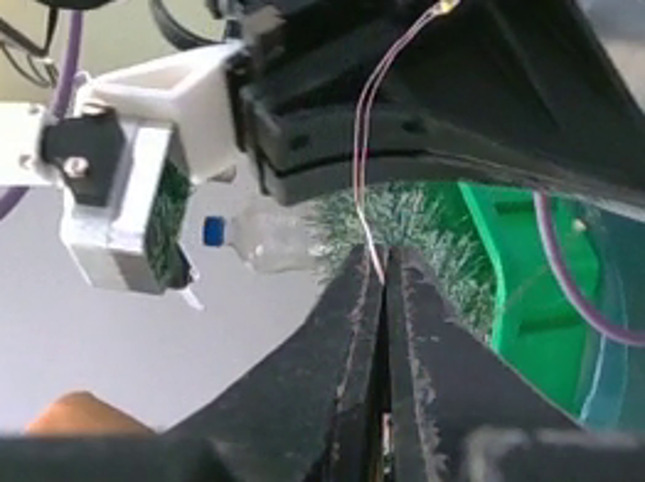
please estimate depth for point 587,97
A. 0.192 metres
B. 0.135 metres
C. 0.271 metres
C
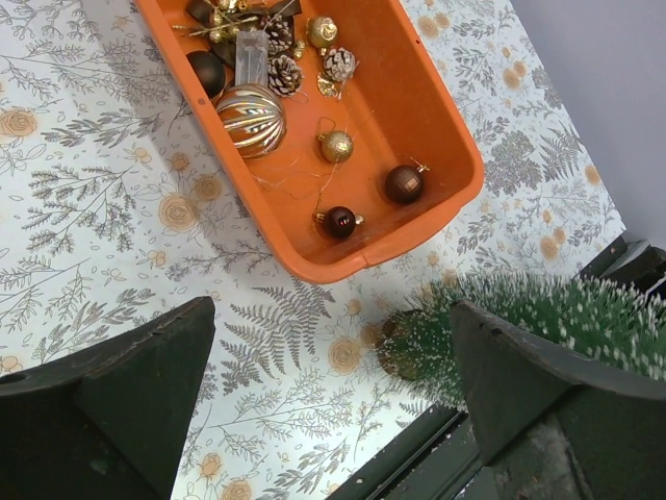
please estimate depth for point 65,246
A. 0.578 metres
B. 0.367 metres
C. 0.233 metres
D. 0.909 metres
B
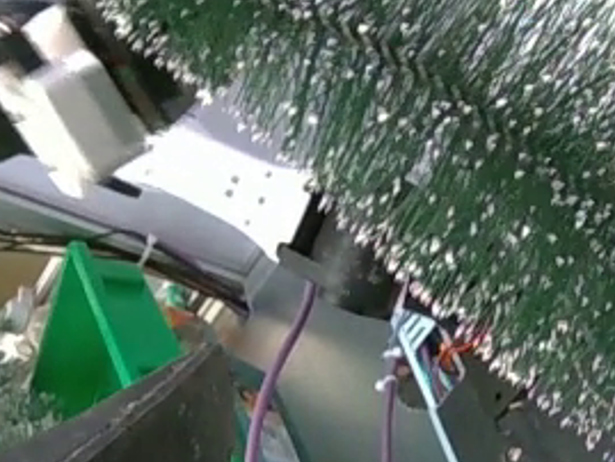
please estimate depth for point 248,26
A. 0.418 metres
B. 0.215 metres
B
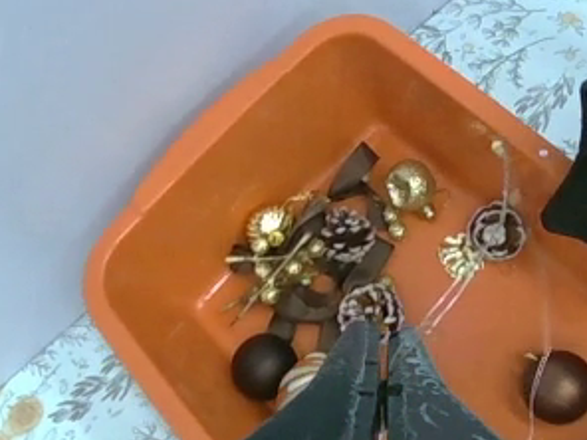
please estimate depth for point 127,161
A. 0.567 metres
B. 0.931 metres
A
